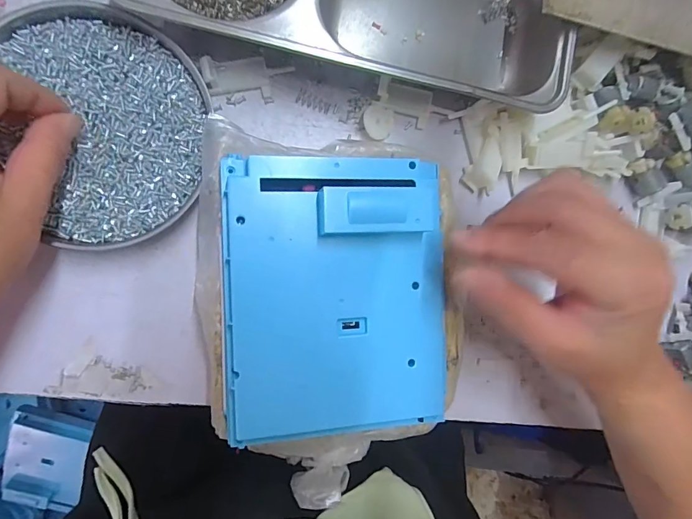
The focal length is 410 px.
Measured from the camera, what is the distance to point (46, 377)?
0.823ft

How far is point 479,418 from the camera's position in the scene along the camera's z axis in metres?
0.310

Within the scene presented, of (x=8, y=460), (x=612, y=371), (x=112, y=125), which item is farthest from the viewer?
(x=8, y=460)

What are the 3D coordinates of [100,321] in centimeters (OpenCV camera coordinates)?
(-15.7, 4.0, 25.8)

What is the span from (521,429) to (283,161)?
0.653m

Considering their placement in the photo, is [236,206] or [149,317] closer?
[236,206]

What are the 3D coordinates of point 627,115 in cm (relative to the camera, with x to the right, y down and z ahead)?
(20.0, -10.3, 29.6)

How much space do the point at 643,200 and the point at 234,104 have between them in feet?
1.054

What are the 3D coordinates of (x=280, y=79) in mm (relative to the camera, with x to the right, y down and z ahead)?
(-44, -120, 271)

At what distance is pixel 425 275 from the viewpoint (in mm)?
237

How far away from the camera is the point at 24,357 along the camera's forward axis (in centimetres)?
24.9

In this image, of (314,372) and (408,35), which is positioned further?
(408,35)

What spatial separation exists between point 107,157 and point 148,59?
0.207 ft

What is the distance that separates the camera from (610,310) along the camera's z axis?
0.188 meters

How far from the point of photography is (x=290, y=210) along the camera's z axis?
0.219 m

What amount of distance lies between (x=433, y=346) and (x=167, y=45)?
236mm

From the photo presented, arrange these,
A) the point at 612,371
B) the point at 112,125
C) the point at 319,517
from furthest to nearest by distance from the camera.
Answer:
the point at 319,517 > the point at 112,125 > the point at 612,371

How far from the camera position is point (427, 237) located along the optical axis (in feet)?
0.778

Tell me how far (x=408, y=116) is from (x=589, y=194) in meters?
0.131

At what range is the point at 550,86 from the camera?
270mm

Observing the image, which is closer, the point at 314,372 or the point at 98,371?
the point at 314,372

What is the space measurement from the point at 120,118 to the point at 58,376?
0.164 meters

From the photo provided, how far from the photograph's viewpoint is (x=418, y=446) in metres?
0.369
